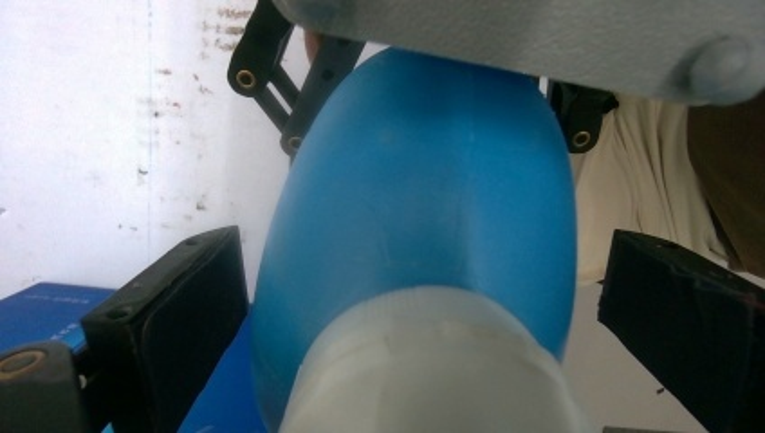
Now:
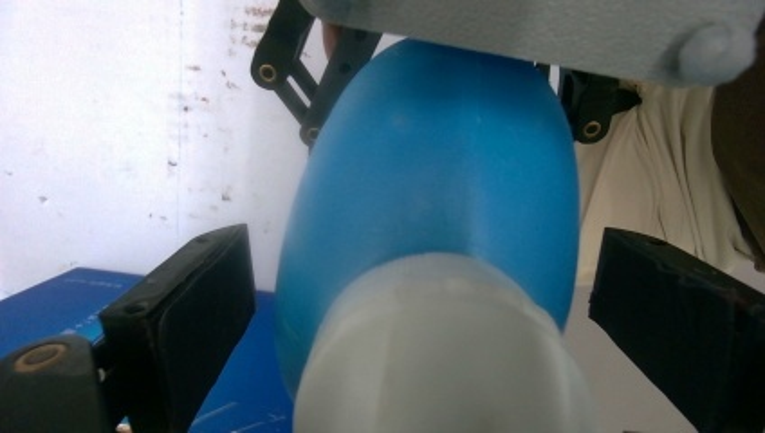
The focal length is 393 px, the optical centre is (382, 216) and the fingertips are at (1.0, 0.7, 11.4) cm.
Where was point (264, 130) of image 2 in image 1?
[241, 137]
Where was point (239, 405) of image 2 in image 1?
[215, 429]
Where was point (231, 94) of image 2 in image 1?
[205, 99]
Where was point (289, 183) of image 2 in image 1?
[268, 191]
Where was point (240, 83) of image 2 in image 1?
[214, 88]
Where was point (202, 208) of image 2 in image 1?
[176, 218]
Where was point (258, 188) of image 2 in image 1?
[236, 197]
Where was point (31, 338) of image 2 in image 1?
out of view
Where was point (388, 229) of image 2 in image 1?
[375, 259]
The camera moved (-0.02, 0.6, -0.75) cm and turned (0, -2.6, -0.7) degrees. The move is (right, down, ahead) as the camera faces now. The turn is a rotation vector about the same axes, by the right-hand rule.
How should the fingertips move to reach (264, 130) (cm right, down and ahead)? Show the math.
Same point in image 1: (241, 137)
Lens distortion: small
With the camera's turn undone = (241, 137) rotated by (0, 2.6, 0.7) degrees = (262, 137)
Disparity in y = 137 - 130 = 7 px, too small to triangulate
Depth ≈ 31.3 cm
Right of the camera = (x - centre x) · depth / focal length = (264 - 382) · 31.3 / 393 = -9.4 cm
Down from the camera = (y - centre y) · depth / focal length = (130 - 216) · 31.3 / 393 = -6.8 cm
Offset = (right, down, depth) - fingertips = (-9.4, -6.8, 31.3) - (1.0, 0.7, 11.4) = (-10.4, -7.5, 19.9) cm
Between the fingers? no
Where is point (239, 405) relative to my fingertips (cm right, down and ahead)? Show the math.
Same point in image 1: (215, 429)
Lens distortion: small
With the camera's turn undone = (215, 429) rotated by (0, 2.6, 0.7) degrees = (233, 423)
Disparity in y = 423 - 405 = 18 px
Pixels from centre = 423 - 216 = 207 px
Depth = (focal length · move down - pixels from centre · move ahead) / disparity = (393 · 0.6 - 207 · (-0.75)) / 18 = (235.8 - (-155.25)) / 18 = 391.05 / 18 = 21.7 cm
Right of the camera = (x - centre x) · depth / focal length = (239 - 382) · 21.7 / 393 = -7.9 cm
Down from the camera = (y - centre y) · depth / focal length = (405 - 216) · 21.7 / 393 = 10.4 cm
Offset = (right, down, depth) - fingertips = (-7.9, 10.4, 21.7) - (1.0, 0.7, 11.4) = (-8.9, 9.7, 10.3) cm
Between the fingers? no
